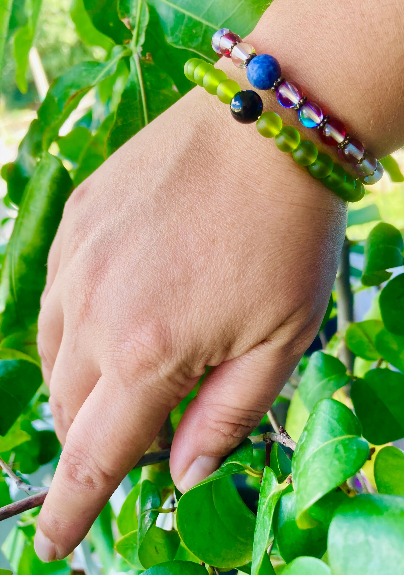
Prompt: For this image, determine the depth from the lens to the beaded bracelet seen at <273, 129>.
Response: 7.8 in

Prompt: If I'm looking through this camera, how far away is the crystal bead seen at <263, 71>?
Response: 7.7 in

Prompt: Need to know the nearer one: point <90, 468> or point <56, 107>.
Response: point <90, 468>

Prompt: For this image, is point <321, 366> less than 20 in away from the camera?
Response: yes

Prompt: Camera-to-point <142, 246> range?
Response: 8.6 in

